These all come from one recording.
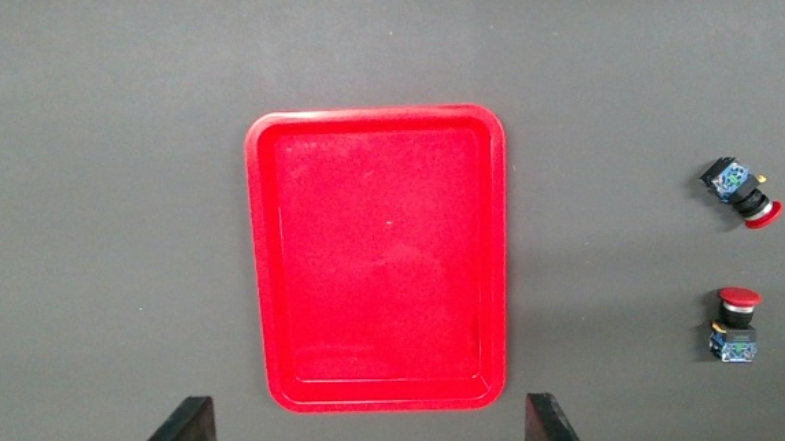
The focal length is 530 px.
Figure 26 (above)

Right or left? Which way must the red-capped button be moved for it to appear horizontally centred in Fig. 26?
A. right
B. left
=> B
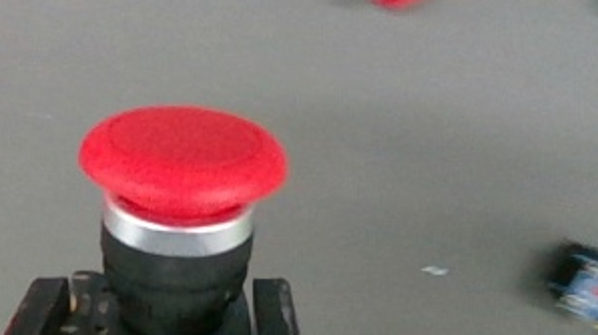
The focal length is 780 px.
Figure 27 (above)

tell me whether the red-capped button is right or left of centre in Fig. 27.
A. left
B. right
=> A
